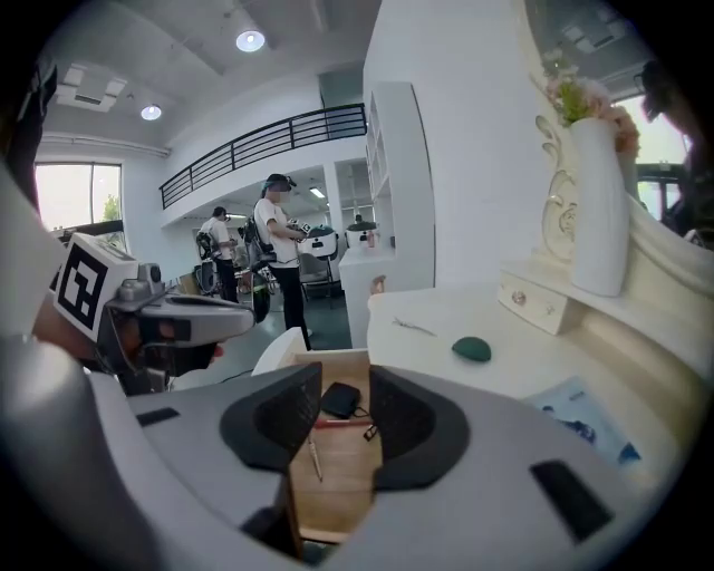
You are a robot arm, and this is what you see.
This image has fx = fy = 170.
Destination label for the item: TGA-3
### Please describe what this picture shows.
The picture shows a gripper's dark jaws above an open drawer of a cream-coloured table, with people standing in a bright, white-walled room in the background.

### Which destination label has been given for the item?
The destination label given for the item is TGA-3.

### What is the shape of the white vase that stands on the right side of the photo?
The vase is tall and roughly cylindrical.

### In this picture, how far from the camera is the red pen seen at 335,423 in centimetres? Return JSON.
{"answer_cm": 25.2}

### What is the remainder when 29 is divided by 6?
The remainder is five.

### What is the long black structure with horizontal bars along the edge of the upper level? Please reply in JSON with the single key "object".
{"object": "railing"}

